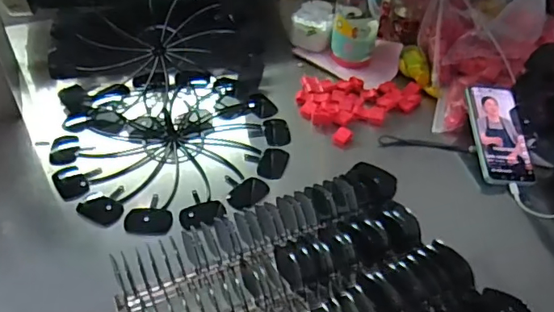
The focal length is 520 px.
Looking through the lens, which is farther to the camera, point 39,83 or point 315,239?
point 39,83

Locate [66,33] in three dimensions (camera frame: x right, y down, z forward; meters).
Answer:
(-0.339, -0.198, 0.850)

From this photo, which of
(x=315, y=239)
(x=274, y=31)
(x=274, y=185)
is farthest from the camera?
(x=274, y=31)

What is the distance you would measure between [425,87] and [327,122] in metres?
0.186

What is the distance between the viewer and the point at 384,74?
0.881 meters

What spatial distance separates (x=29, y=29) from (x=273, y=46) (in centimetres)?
44.5

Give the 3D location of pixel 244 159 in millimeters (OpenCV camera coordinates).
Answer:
(-46, 5, 734)

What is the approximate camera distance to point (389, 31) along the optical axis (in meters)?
0.907

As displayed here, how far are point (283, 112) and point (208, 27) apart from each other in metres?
0.208

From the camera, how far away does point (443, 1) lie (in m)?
0.823

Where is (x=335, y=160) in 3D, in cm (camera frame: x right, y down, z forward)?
(9.2, 0.6, 81.4)

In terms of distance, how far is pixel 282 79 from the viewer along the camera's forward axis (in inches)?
34.21

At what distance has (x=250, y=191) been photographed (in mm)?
797

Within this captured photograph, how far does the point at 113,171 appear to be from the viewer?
2.357 feet

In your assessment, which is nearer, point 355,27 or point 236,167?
point 236,167

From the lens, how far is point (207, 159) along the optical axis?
732 millimetres

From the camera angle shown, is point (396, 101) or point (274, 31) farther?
point (274, 31)

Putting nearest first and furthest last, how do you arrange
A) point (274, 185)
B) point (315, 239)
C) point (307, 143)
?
point (315, 239), point (274, 185), point (307, 143)

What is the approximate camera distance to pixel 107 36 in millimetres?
860

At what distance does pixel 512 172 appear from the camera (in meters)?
0.706

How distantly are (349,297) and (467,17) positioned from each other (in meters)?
0.530

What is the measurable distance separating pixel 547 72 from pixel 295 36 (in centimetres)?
41.7

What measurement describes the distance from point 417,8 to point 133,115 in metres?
0.495
